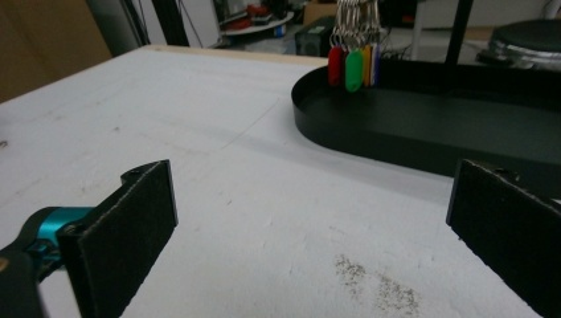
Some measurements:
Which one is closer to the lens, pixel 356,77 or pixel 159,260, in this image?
pixel 159,260
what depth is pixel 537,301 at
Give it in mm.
about 65 mm
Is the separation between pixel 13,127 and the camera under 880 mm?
yes
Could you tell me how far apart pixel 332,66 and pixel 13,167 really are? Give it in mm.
about 385 mm
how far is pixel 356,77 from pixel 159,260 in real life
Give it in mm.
about 273 mm
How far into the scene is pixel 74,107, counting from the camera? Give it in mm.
about 439 mm
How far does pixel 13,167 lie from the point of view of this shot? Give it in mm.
about 325 mm
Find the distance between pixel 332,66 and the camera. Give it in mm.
about 344 mm
